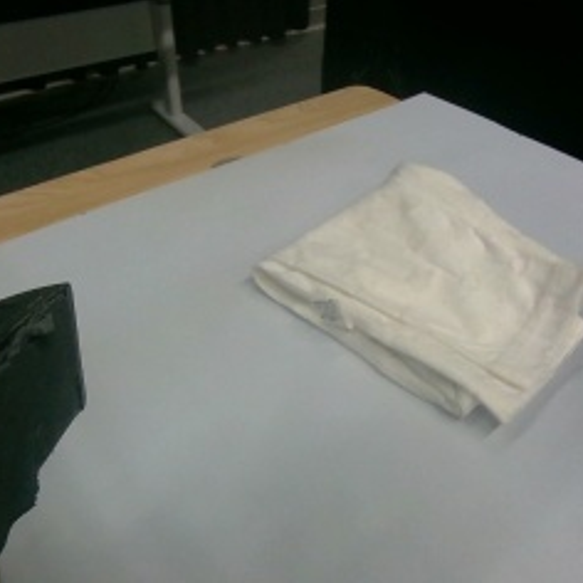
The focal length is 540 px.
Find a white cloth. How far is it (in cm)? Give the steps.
Position in the image: (416, 277)
Opposite edges: (334, 218), (554, 369)
Span in the image = √((554 - 334)² + (369 - 218)²) = 267 px
Actual span ≈ 17.1 cm
Distance from the camera = focal length · actual span / span in the image = 540 · 17.1 / 267 = 34.6 cm
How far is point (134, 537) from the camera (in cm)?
23.7
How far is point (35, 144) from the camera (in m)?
1.762
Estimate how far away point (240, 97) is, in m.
2.038
